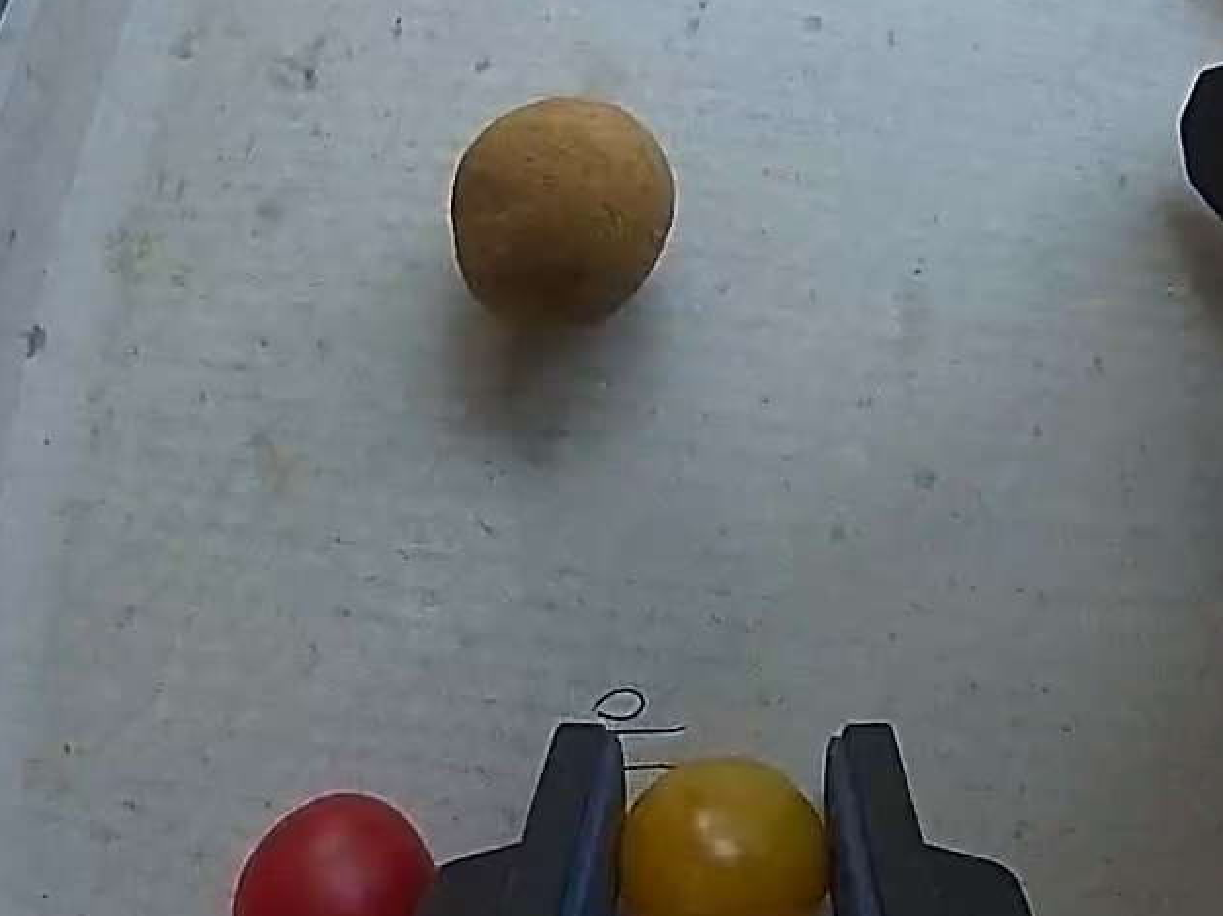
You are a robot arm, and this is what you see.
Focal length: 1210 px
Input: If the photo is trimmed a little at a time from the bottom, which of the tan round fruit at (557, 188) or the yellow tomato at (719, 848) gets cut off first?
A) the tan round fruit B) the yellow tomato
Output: B
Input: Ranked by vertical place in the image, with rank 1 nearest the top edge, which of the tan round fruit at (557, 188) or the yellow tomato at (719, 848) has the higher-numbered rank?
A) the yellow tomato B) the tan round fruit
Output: A
